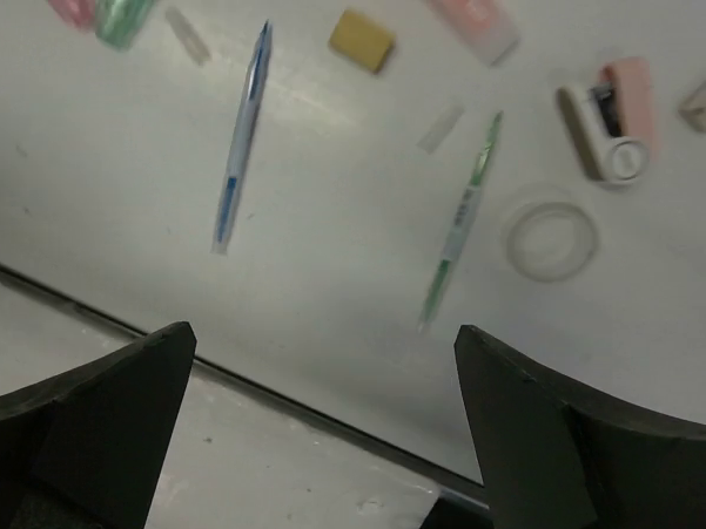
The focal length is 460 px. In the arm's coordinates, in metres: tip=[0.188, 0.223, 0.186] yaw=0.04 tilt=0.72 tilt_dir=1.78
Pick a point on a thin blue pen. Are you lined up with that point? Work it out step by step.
Thin blue pen: pixel (253, 93)
Going straight down, the gripper lands at: (369, 266)
Offset right in the image: about -0.077 m
Offset up in the image: about 0.114 m
Image right, in the arm's axes = (cos(yaw), sin(yaw)) = (cos(0.04), sin(0.04)) = (0.999, 0.040)
Image up, in the arm's axes = (-sin(yaw), cos(yaw)) = (-0.040, 0.999)
Move = offset right * image right + offset up * image up = -0.077 * (0.999, 0.040) + 0.114 * (-0.040, 0.999) = (-0.081, 0.111) m
Target = tip + move = (0.188, 0.223) + (-0.081, 0.111) = (0.107, 0.334) m
Length of the move = sqrt((-0.081)^2 + 0.111^2) = 0.137 m
Lined up (within 0.02 m)? 0.137 >= 0.02, so no
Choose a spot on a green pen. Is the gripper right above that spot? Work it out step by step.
Green pen: pixel (472, 196)
Going straight down, the gripper lands at: (369, 266)
Offset right in the image: about 0.067 m
Offset up in the image: about 0.047 m
Image right, in the arm's axes = (cos(yaw), sin(yaw)) = (cos(0.04), sin(0.04)) = (0.999, 0.040)
Image up, in the arm's axes = (-sin(yaw), cos(yaw)) = (-0.040, 0.999)
Move = offset right * image right + offset up * image up = 0.067 * (0.999, 0.040) + 0.047 * (-0.040, 0.999) = (0.065, 0.050) m
Target = tip + move = (0.188, 0.223) + (0.065, 0.050) = (0.253, 0.273) m
Length of the move = sqrt(0.065^2 + 0.050^2) = 0.082 m
Lined up (within 0.02 m)? 0.082 >= 0.02, so no
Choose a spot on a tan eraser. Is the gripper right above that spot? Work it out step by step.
Tan eraser: pixel (365, 41)
Going straight down, the gripper lands at: (369, 266)
Offset right in the image: about -0.002 m
Offset up in the image: about 0.140 m
Image right, in the arm's axes = (cos(yaw), sin(yaw)) = (cos(0.04), sin(0.04)) = (0.999, 0.040)
Image up, in the arm's axes = (-sin(yaw), cos(yaw)) = (-0.040, 0.999)
Move = offset right * image right + offset up * image up = -0.002 * (0.999, 0.040) + 0.140 * (-0.040, 0.999) = (-0.008, 0.140) m
Target = tip + move = (0.188, 0.223) + (-0.008, 0.140) = (0.180, 0.363) m
Length of the move = sqrt((-0.008)^2 + 0.140^2) = 0.140 m
Lined up (within 0.02 m)? 0.140 >= 0.02, so no
